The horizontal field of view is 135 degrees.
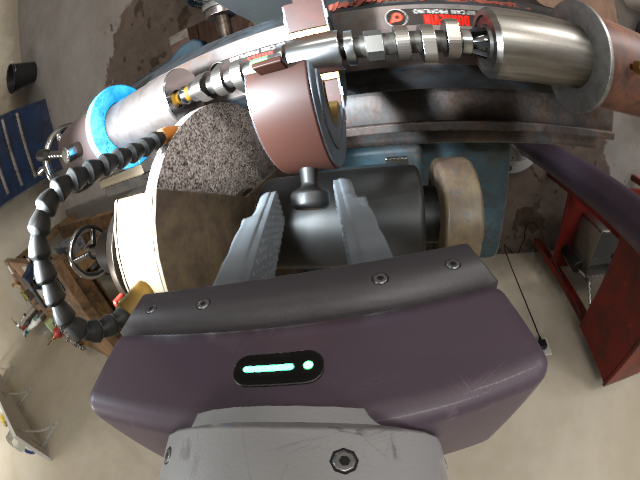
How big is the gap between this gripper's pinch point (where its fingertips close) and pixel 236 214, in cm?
10.3

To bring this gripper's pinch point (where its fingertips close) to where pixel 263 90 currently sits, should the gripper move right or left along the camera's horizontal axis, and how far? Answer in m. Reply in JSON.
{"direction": "left", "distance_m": 0.023}

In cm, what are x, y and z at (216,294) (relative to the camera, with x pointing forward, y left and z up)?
(7.6, 3.1, -1.6)

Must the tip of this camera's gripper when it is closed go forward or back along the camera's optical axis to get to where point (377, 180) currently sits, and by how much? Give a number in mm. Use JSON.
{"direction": "forward", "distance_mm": 56}

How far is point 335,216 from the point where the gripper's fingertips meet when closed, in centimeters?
6.1

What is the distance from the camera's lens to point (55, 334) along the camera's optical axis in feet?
3.631

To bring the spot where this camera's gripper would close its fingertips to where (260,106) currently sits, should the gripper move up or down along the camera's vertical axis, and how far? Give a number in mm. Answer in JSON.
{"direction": "up", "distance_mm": 48}

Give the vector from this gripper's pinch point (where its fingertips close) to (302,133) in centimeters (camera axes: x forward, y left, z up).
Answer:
(-4.0, 0.2, 3.3)

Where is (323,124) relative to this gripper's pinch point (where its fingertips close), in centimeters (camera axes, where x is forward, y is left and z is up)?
(-3.7, -1.0, 4.0)

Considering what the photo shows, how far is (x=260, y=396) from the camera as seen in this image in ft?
0.147

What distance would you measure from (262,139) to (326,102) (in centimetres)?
4.7

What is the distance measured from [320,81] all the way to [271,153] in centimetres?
5.3

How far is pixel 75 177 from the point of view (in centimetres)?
11.2

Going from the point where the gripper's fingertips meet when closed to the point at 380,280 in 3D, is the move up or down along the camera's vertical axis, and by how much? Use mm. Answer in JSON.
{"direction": "down", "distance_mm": 37}

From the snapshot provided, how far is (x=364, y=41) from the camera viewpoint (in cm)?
18.1

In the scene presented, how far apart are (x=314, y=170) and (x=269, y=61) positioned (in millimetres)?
78

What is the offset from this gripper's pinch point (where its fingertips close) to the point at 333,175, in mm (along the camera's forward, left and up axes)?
(77, -21, 37)

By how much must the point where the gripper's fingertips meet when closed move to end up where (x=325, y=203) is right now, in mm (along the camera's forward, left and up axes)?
(-10, -12, -3)

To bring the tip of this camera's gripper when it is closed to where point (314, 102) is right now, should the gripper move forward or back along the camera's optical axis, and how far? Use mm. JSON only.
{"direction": "back", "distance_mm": 52}

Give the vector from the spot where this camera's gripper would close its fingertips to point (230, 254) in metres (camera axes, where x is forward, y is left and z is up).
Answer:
(-0.067, 0.032, -0.033)
